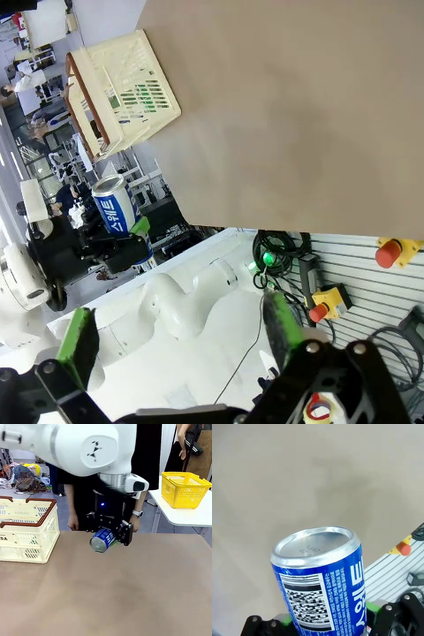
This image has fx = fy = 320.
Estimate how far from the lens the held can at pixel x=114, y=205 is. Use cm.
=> 39.4 cm
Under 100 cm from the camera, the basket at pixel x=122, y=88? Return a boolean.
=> true
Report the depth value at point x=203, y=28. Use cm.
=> 51.9 cm
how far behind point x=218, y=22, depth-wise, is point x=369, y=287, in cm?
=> 17.1 cm
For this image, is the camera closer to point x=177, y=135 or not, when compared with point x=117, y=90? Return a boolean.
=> false
